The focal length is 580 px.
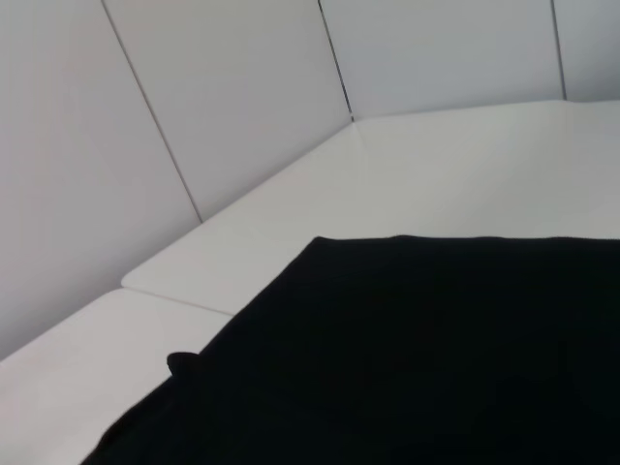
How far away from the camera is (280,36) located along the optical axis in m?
1.003

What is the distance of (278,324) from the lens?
0.585 meters

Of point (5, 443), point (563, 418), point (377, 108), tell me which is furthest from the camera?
point (377, 108)

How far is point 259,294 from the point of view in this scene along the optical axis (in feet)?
2.156

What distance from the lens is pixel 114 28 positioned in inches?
31.99

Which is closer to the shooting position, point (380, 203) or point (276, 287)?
point (276, 287)

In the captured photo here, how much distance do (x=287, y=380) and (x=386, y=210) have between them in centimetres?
31.9

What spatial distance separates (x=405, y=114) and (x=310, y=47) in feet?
0.696

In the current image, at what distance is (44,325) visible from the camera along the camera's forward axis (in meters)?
0.816

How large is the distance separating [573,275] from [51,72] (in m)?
0.668

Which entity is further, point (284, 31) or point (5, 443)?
point (284, 31)

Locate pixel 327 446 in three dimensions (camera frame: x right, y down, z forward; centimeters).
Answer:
(0.9, 15.1, 42.0)

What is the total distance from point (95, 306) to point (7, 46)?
1.123 feet

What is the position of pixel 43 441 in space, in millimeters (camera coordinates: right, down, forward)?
(-251, 191, 546)

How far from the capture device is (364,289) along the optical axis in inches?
23.34

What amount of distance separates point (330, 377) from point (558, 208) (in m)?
0.312

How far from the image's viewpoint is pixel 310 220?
31.67 inches

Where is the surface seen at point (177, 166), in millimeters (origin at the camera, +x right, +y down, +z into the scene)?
(-214, -106, 913)

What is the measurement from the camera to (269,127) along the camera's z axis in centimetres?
102.1

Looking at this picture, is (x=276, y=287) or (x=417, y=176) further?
(x=417, y=176)

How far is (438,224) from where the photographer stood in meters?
0.674

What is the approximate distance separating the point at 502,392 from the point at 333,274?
10.21 inches

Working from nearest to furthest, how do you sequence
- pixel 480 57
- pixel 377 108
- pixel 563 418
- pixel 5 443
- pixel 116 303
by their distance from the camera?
pixel 563 418 → pixel 5 443 → pixel 116 303 → pixel 480 57 → pixel 377 108
